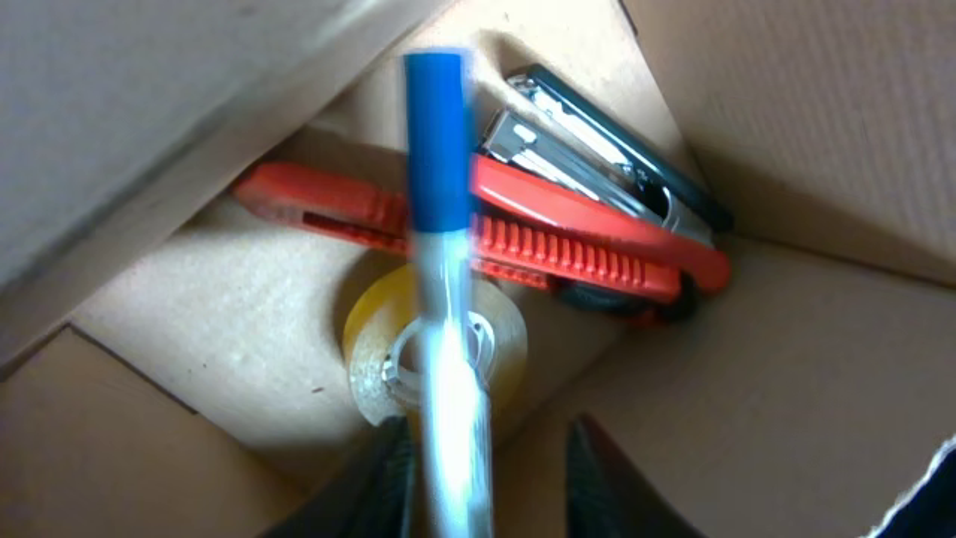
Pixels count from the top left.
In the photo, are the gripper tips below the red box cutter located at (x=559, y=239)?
yep
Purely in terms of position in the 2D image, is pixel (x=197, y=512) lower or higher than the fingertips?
lower
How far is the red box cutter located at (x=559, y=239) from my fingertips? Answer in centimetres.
6.8
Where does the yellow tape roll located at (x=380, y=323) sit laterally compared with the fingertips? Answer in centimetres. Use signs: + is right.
-2.9
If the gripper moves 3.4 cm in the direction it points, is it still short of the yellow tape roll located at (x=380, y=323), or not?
yep
